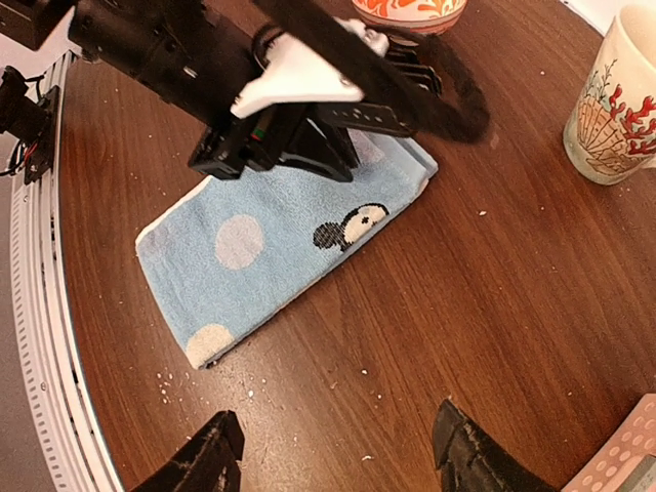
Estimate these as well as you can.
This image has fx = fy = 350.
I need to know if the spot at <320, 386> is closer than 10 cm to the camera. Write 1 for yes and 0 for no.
0
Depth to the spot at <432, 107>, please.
12.9 cm
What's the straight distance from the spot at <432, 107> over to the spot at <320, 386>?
20.3 cm
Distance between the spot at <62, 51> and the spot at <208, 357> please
69.9 cm
